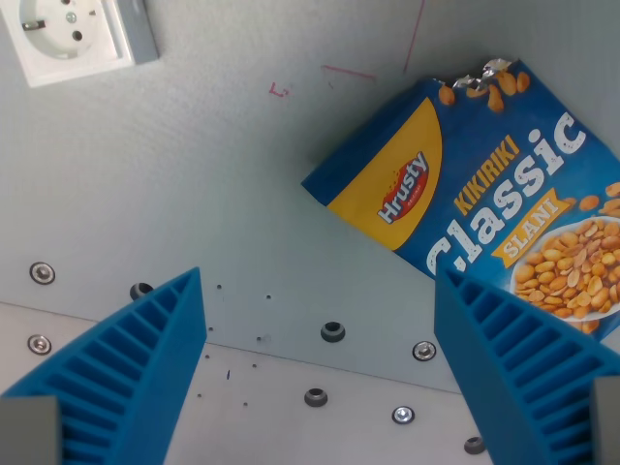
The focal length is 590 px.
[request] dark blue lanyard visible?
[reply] no
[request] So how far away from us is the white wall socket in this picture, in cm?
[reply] Around 32.5 cm.
